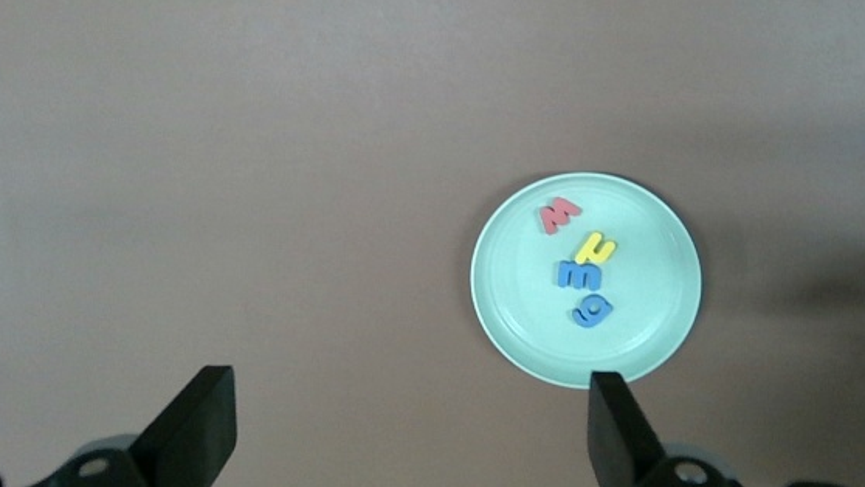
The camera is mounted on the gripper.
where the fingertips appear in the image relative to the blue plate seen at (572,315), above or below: Below.
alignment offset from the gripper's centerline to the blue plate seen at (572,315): Right 4.8in / down 4.0in.
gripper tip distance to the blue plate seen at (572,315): 16.3in.
